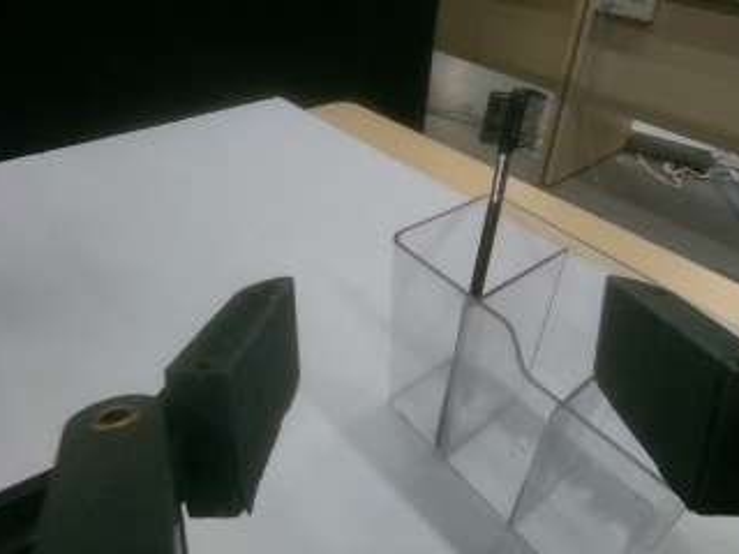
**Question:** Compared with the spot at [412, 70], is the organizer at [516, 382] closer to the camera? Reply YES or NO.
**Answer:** YES

